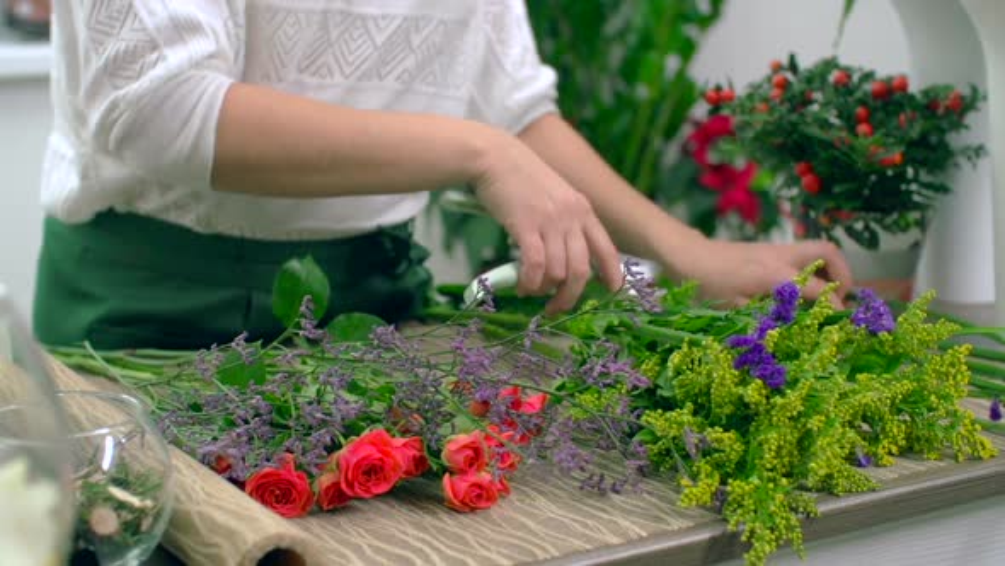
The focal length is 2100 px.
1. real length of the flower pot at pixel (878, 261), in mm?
It's 120 mm long.
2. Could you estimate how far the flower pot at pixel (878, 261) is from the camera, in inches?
About 77.0 in.
